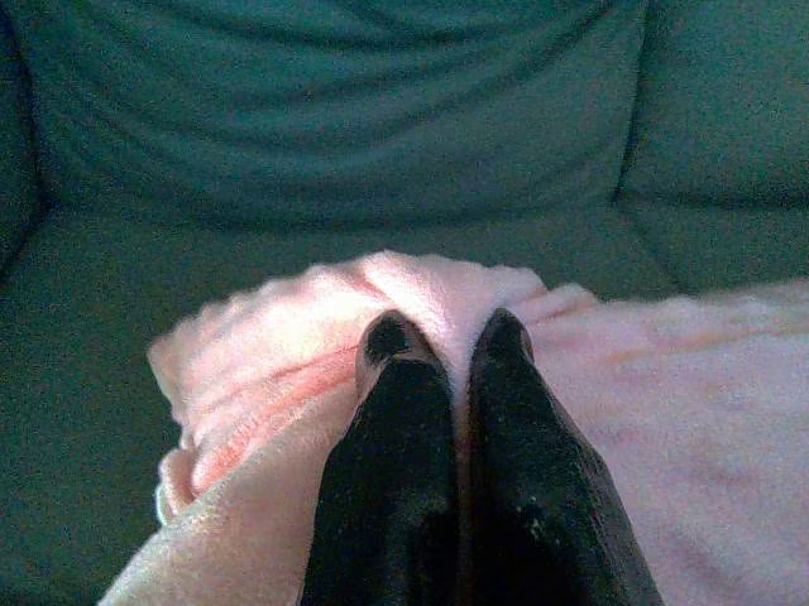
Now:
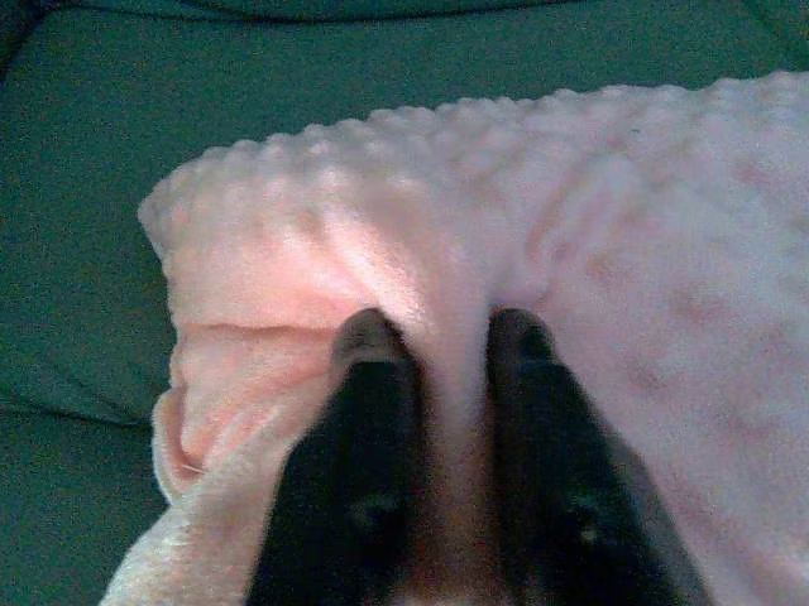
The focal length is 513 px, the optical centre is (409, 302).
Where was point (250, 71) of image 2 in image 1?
[234, 266]
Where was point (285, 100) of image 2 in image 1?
hidden
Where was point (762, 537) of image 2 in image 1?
out of view
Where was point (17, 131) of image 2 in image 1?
[31, 308]
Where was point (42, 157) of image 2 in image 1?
[51, 332]
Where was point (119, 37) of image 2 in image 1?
[127, 231]
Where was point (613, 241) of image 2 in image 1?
hidden
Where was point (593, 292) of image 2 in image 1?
hidden
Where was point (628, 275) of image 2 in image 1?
hidden
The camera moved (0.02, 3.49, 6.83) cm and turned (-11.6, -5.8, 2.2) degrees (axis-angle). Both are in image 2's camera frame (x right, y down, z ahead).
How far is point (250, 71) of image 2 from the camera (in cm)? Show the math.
Same point in image 1: (234, 266)
Lens distortion: small
Corrected for the turn = (234, 266) rotated by (11.6, 5.8, -2.2) degrees = (282, 167)
Parallax in y = 167 - 71 = 96 px
Pixels from centre = 167 - 302 = -135 px
Depth = (focal length * move down - pixels from centre * move ahead) / parallax = (513 * 3.49 - (-135) * 6.83) / 96 = (1790.37 - (-922.05)) / 96 = 2712.42 / 96 = 28.3 cm
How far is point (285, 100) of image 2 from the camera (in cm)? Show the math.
Same point in image 1: hidden, so can't triangulate
Depth ~ 26.8 cm
